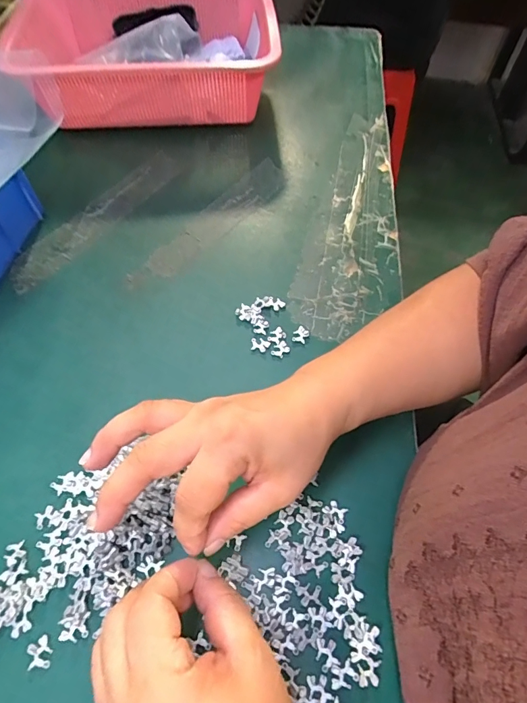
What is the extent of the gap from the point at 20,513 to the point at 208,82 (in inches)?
17.34

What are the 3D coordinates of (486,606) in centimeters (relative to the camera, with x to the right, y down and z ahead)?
(9.9, 11.4, 17.7)

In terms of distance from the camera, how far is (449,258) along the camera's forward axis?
4.487ft

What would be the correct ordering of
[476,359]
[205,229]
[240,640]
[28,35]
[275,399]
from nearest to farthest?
[240,640] < [275,399] < [476,359] < [205,229] < [28,35]

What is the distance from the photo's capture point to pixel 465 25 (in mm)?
1575

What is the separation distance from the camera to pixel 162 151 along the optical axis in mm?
478

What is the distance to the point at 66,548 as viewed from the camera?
0.26m

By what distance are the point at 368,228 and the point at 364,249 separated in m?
0.03

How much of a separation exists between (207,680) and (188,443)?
0.10 m

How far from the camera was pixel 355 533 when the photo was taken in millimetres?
267

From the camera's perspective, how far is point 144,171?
18.36 inches

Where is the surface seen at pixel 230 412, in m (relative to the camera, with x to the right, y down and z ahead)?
(-0.017, 0.032, 0.214)

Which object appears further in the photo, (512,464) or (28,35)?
(28,35)

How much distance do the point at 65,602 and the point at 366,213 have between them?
42.0 cm

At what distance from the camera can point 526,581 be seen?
167 millimetres

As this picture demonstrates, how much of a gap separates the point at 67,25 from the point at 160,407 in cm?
58.0

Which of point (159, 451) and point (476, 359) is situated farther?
point (476, 359)

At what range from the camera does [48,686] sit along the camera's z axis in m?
0.23

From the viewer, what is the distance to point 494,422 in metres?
0.22

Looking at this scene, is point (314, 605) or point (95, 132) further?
point (95, 132)

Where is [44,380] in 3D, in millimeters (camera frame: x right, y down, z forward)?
(-175, 23, 329)

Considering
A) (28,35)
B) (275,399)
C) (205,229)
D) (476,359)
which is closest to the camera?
(275,399)

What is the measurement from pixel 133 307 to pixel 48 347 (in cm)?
7.6
